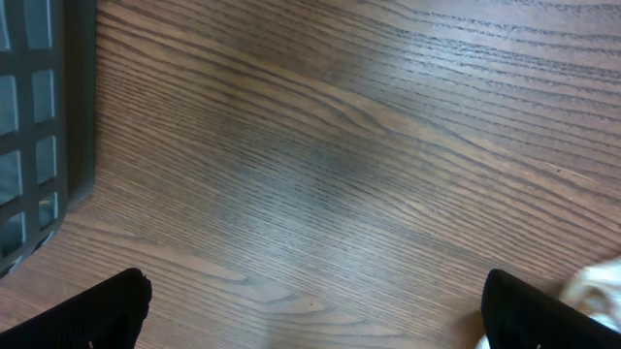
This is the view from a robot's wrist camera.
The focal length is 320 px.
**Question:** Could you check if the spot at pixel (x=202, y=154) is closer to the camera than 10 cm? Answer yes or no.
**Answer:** no

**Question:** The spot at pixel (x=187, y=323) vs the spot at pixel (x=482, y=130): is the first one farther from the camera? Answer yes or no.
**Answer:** yes

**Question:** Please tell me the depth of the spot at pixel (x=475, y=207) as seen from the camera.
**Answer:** In this image, the depth of the spot at pixel (x=475, y=207) is roughly 19.9 cm.

